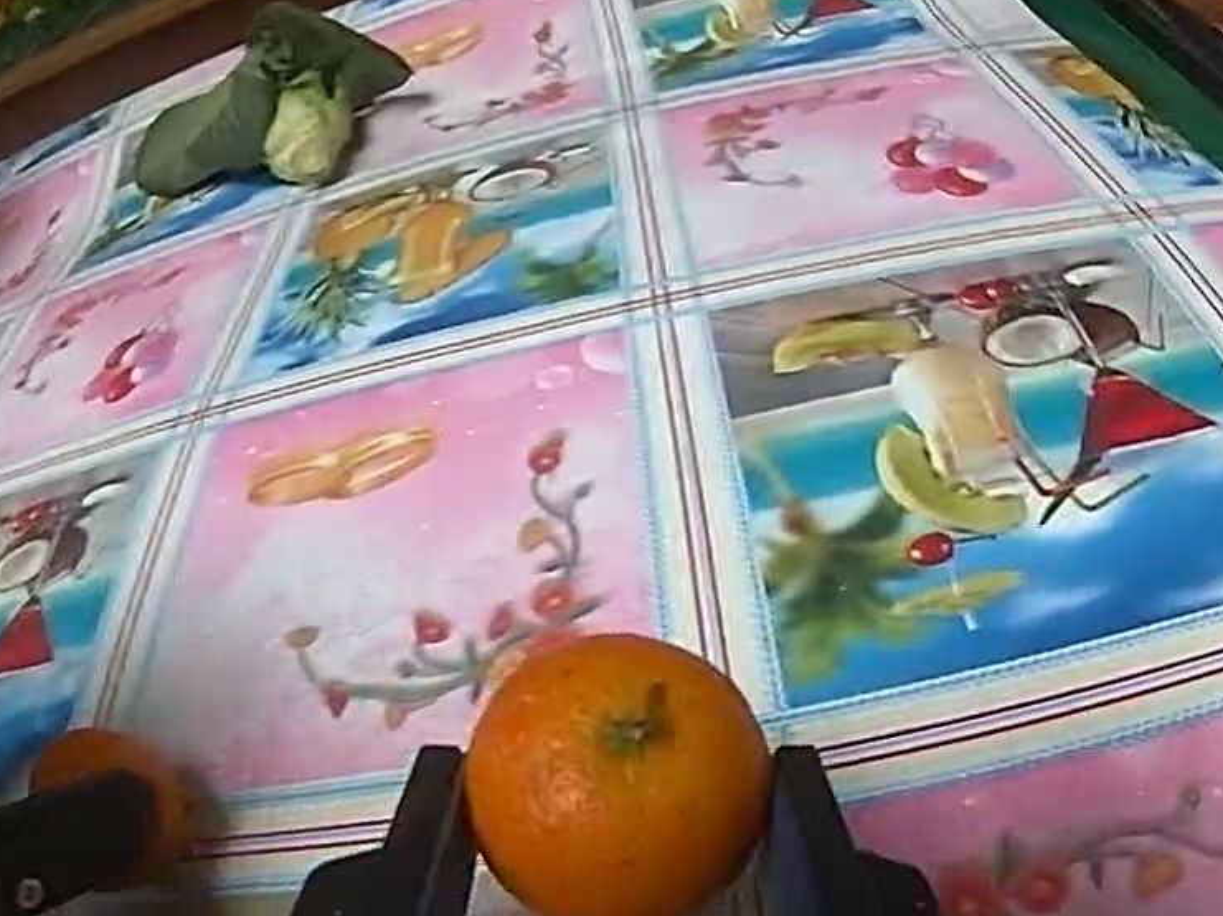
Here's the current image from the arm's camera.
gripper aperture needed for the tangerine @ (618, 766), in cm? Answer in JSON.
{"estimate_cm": 3.3}
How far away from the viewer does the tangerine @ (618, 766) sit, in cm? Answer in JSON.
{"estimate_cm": 10.1}
